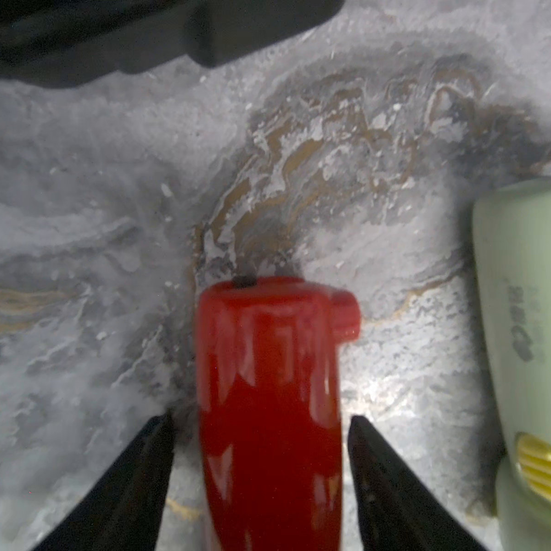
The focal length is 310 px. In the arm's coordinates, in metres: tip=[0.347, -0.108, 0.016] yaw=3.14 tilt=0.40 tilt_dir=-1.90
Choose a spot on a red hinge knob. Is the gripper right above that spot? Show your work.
Red hinge knob: at (343, 320)
Going straight down, the gripper lands at: (260, 434)
Offset right in the image ≈ 0.017 m
Offset up in the image ≈ 0.039 m
Image right, in the arm's axes = (cos(yaw), sin(yaw)) = (cos(3.14), sin(3.14)) = (-1.000, 0.002)
Image up, in the arm's axes = (-sin(yaw), cos(yaw)) = (-0.002, -1.000)
Move = offset right × image right + offset up × image up = 0.017 × (-1.000, 0.002) + 0.039 × (-0.002, -1.000) = (-0.017, -0.039) m
Goal = tip + move = (0.347, -0.108) + (-0.017, -0.039) = (0.330, -0.147) m
Length of the move = √((-0.017)² + (-0.039)²) = 0.043 m
Lined up (within 0.02 m)? 0.043 ≥ 0.02, so no
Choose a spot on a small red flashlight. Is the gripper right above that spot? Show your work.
Small red flashlight: at (269, 382)
Going straight down, the gripper lands at: (260, 434)
Offset right in the image ≈ -0.002 m
Offset up in the image ≈ 0.028 m
Image right, in the arm's axes = (cos(yaw), sin(yaw)) = (cos(3.14), sin(3.14)) = (-1.000, 0.002)
Image up, in the arm's axes = (-sin(yaw), cos(yaw)) = (-0.002, -1.000)
Move = offset right × image right + offset up × image up = -0.002 × (-1.000, 0.002) + 0.028 × (-0.002, -1.000) = (0.002, -0.028) m
Goal = tip + move = (0.347, -0.108) + (0.002, -0.028) = (0.349, -0.136) m
Length of the move = √(0.002² + (-0.028)²) = 0.028 m
Lined up (within 0.02 m)? 0.028 ≥ 0.02, so no
